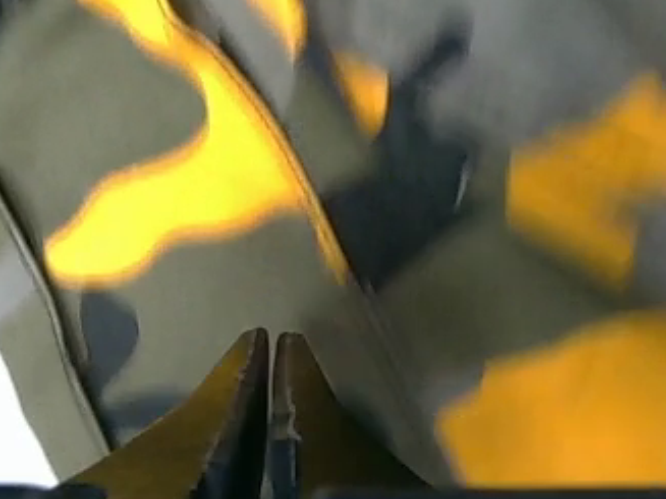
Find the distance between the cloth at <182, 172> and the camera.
17.3 centimetres from the camera.
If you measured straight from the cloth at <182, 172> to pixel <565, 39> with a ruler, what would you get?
~8.3 centimetres
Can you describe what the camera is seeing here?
A camouflage-patterned fabric in olive, grey, black and bright yellow-orange fills nearly the whole view, with seam-like lines running across it. The tips of the gripper show at the bottom edge, and there is a small patch of white at the lower left. Much of the picture is blurry.
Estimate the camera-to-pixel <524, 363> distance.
Depth: 14.7 centimetres.
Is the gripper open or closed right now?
It looks closed or very nearly so, with its two fingertips right beside each other.
